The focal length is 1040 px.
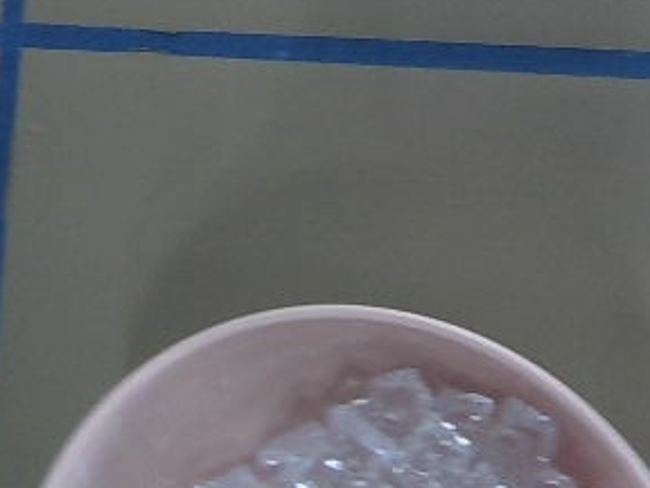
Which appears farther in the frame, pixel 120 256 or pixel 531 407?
pixel 120 256

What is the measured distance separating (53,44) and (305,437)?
7.31 inches

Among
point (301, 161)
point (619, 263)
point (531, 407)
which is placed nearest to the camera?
point (531, 407)

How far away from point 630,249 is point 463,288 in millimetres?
62

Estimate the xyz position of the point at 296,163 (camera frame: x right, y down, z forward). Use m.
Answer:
(-0.011, -0.031, 0.400)

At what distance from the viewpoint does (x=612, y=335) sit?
14.67 inches

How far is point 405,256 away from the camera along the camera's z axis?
0.39 m

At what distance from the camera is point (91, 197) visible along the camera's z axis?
0.42 metres

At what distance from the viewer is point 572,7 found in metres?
0.37

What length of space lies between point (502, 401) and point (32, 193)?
20.5 cm

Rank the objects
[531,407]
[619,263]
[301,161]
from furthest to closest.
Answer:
[301,161], [619,263], [531,407]

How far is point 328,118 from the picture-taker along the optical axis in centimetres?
39.5

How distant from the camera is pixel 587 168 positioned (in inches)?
14.63

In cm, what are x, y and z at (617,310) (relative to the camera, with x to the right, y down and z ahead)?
(10.5, 2.4, 37.2)

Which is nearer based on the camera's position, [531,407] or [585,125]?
[531,407]

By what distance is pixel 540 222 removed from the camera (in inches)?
14.84

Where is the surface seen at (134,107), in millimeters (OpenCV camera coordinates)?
(-75, -54, 415)

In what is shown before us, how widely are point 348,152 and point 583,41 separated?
9.7 cm

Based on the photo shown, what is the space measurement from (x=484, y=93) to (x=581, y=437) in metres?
0.13

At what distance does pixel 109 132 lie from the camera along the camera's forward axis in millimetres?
419

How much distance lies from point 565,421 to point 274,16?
187 mm

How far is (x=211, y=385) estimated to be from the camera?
347 mm

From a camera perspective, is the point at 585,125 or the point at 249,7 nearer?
the point at 585,125
